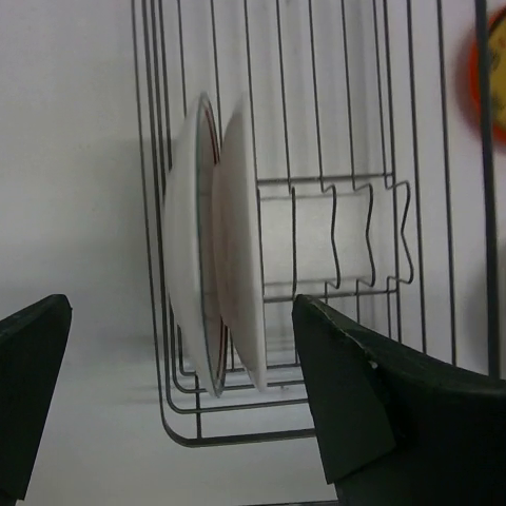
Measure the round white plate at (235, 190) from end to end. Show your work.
True span ≈ 13.2 cm
Edges: (229, 119), (244, 365)
Span in pixels = √((244 − 229)² + (365 − 119)²) = 246 px
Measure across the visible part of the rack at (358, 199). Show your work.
True span ≈ 34.8 cm
Edges: (146, 224), (493, 208)
Span in pixels = √((493 − 146)² + (224 − 208)²) = 347 px
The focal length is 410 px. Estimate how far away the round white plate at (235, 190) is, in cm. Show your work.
Depth = focal length × true span ÷ span in pixels = 410 × 13.2 ÷ 246 = 22.0 cm
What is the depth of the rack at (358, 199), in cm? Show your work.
Depth = focal length × true span ÷ span in pixels = 410 × 34.8 ÷ 347 = 41.1 cm
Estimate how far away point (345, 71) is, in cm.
39.2
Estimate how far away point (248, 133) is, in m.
0.211
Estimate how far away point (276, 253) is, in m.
0.390
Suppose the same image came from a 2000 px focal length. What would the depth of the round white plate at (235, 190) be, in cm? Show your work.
Depth = focal length × true span ÷ span in pixels = 2000 × 13.2 ÷ 246 = 107.3 cm
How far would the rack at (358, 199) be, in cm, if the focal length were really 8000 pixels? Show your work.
Depth = focal length × true span ÷ span in pixels = 8000 × 34.8 ÷ 347 = 802.3 cm
